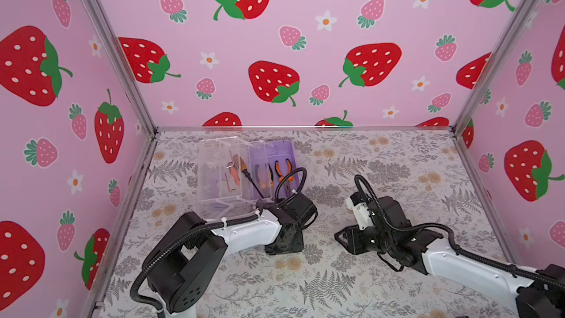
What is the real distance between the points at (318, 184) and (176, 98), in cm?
59.8
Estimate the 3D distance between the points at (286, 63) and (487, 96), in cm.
70.1
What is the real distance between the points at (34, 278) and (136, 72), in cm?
67.3
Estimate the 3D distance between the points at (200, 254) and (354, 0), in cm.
79.3
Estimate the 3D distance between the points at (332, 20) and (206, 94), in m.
0.504
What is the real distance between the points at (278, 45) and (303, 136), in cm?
35.3
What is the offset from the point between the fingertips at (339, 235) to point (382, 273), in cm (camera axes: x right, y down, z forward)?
12.3, 10.6, 1.4
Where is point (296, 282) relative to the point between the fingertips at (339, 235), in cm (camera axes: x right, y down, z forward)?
-11.5, 12.6, -0.1
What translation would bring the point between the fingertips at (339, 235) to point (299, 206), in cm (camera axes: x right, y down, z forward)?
-11.1, -9.7, -12.0
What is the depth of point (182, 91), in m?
1.144
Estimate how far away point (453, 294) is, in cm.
85.8
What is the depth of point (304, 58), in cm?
105.0
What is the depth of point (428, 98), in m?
1.178
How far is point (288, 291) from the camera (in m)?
0.861
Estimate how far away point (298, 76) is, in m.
1.108
